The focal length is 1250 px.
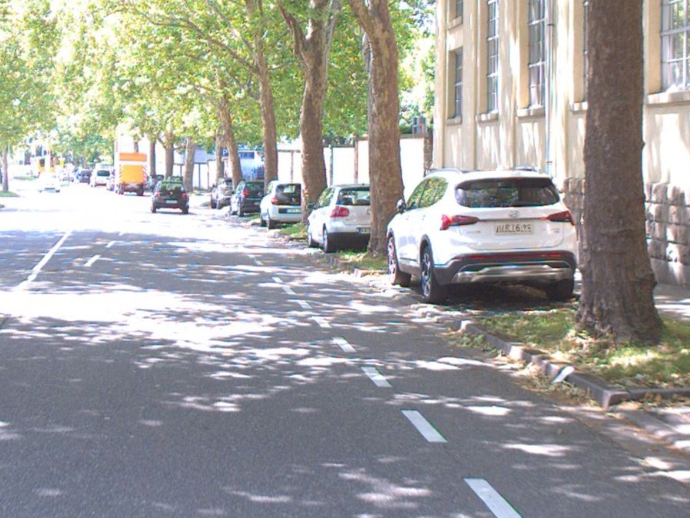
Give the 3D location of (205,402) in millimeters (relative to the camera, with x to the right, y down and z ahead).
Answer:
(-969, 950, 8702)

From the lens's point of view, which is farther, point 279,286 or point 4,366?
point 279,286

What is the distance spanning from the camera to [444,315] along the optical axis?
48.5ft

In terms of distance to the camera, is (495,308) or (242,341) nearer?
(242,341)

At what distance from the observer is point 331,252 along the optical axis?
2525cm

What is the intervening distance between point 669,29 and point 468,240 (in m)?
5.21

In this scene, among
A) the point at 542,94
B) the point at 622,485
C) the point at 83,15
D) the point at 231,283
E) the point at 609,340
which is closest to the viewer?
the point at 622,485

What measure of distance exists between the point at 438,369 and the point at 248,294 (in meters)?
6.70

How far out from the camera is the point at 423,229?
17.2 m

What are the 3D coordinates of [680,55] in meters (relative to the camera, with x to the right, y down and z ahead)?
(4.83, -2.81, 18.54)

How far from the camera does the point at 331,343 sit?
12.1m

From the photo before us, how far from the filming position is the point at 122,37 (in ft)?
157

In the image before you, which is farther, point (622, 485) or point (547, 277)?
point (547, 277)

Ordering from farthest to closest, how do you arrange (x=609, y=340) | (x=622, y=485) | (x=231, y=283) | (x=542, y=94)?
(x=542, y=94) → (x=231, y=283) → (x=609, y=340) → (x=622, y=485)

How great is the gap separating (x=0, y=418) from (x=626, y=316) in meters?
5.97

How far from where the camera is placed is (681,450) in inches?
305

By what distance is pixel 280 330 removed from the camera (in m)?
12.9

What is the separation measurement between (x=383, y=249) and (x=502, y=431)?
15.3 metres

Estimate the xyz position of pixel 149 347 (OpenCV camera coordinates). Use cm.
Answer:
(-178, 77, 1135)

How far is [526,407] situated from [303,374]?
1904 millimetres

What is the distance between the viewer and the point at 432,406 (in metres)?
8.86

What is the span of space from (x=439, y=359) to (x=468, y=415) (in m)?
2.73

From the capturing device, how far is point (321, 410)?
8683 millimetres
